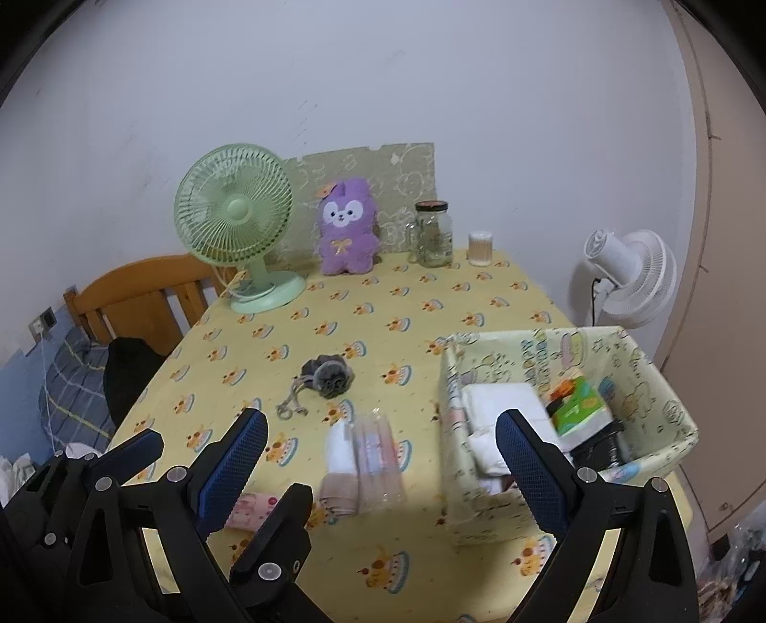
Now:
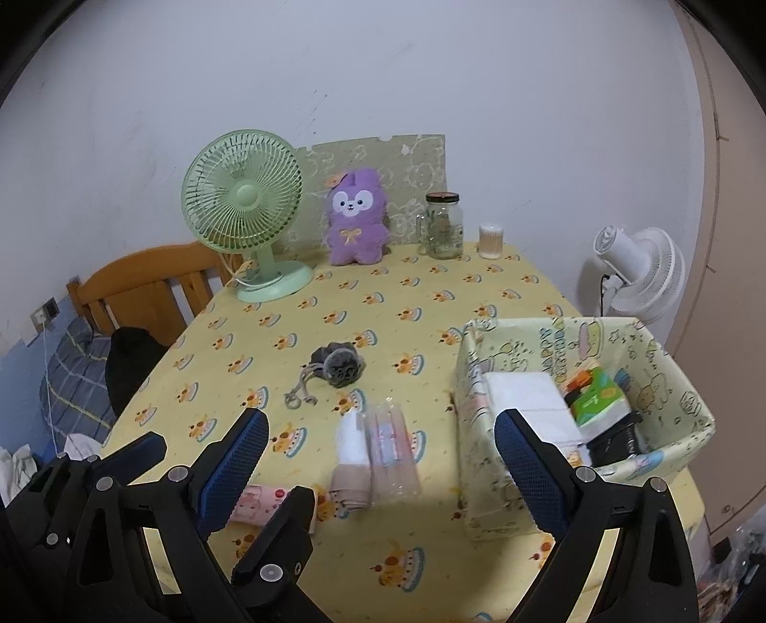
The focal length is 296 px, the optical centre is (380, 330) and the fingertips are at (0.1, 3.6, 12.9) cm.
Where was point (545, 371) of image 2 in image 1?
[527, 381]
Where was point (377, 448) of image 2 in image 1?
[363, 458]
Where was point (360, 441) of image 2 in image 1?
[348, 451]
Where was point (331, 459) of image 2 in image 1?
[321, 468]
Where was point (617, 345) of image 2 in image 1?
[601, 354]
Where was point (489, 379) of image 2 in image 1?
[470, 391]
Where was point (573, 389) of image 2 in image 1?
[556, 398]
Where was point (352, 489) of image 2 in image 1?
[340, 496]
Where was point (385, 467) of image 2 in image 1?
[371, 475]
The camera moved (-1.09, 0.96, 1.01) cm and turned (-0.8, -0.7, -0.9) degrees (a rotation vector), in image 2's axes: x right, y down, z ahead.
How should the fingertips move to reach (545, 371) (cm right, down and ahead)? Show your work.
Same point in image 1: (527, 381)
Lens distortion: too large to triangulate
Estimated depth ≈ 24.7 cm
Right of the camera ≈ 15.6 cm
Down from the camera ≈ 3.9 cm
Offset = (right, down, depth) - fingertips = (15.6, 3.9, 24.7) - (0.1, 3.6, 12.9) = (15.5, 0.3, 11.8) cm
Between the fingers? no
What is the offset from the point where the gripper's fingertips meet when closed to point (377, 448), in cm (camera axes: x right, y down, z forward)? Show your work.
Same point in image 1: (363, 458)
Lens distortion: too large to triangulate
Estimated depth ≈ 23.5 cm
Right of the camera ≈ -0.3 cm
Down from the camera ≈ 10.0 cm
Offset = (right, down, depth) - fingertips = (-0.3, 10.0, 23.5) - (0.1, 3.6, 12.9) = (-0.4, 6.4, 10.6) cm
Between the fingers? no
